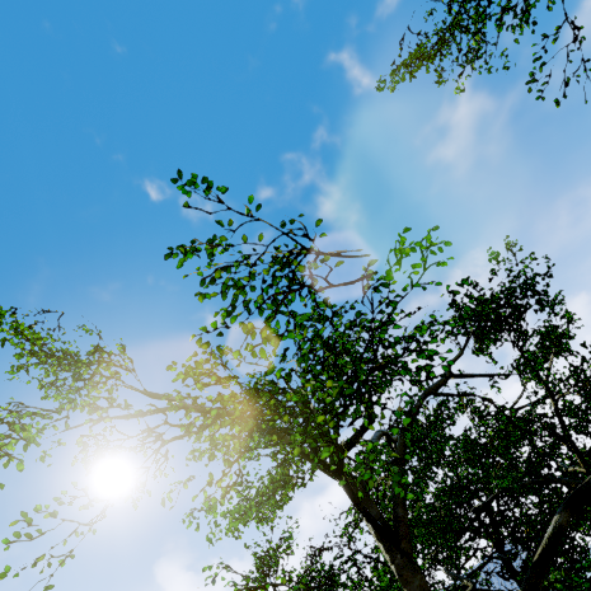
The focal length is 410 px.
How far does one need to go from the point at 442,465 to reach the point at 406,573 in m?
16.4

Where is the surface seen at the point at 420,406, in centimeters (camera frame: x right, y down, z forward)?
(273, 248, 888)

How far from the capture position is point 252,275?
523 centimetres

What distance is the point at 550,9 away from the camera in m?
17.0

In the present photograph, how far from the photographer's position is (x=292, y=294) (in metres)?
5.21

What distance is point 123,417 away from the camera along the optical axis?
810 cm

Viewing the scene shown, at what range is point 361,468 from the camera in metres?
4.90

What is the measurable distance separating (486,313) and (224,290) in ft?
29.0

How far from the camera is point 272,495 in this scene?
10.1 meters

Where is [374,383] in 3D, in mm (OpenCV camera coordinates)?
(1210, 1382, 6226)

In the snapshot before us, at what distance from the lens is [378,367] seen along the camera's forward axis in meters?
5.98

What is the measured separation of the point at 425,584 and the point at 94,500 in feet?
17.5

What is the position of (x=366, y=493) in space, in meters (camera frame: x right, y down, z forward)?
(1.35, 3.82, 7.61)

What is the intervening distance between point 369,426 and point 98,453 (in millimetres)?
4252

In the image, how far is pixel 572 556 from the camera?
35.9 ft

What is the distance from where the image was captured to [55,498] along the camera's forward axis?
6.39m
